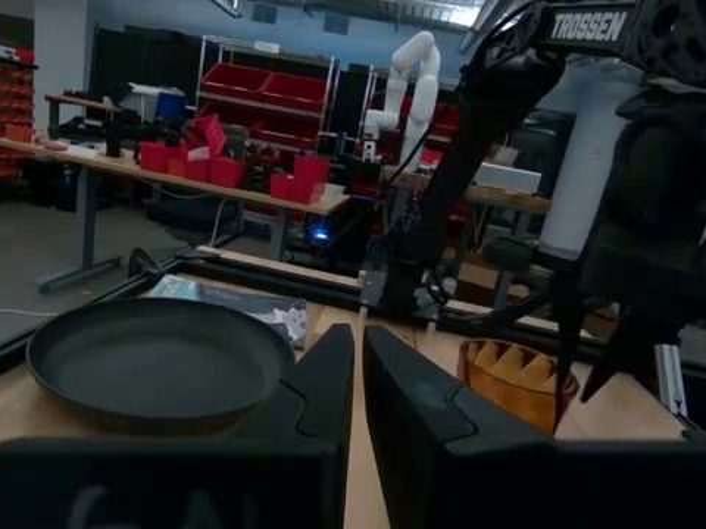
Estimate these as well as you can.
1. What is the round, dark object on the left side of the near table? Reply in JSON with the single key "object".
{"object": "black pan or shallow dish"}
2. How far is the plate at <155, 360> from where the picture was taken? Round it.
It's roughly 0.5 m from the lens.
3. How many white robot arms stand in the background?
One
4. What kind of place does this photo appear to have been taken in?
A robotics lab or workshop
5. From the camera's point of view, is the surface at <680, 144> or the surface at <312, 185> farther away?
It would be the surface at <312, 185>.
